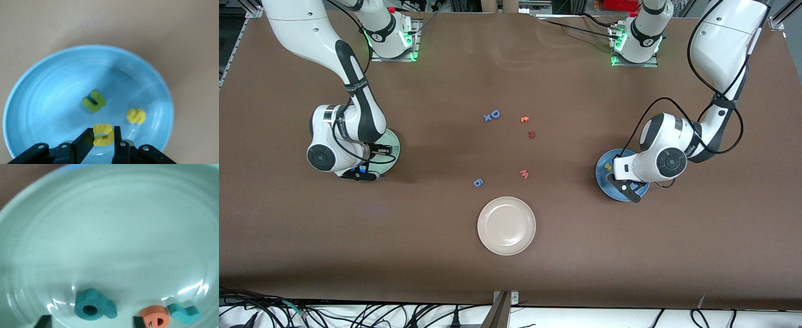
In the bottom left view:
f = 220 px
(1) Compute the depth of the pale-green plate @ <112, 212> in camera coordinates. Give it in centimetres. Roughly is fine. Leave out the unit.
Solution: 13
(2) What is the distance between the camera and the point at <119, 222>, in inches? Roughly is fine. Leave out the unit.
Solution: 5
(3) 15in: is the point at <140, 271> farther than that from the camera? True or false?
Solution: false
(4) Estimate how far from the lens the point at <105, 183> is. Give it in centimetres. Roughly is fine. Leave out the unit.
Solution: 12
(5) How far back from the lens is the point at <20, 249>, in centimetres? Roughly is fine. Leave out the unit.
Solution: 14
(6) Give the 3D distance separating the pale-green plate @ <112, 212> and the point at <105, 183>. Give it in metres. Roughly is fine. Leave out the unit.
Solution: 0.02
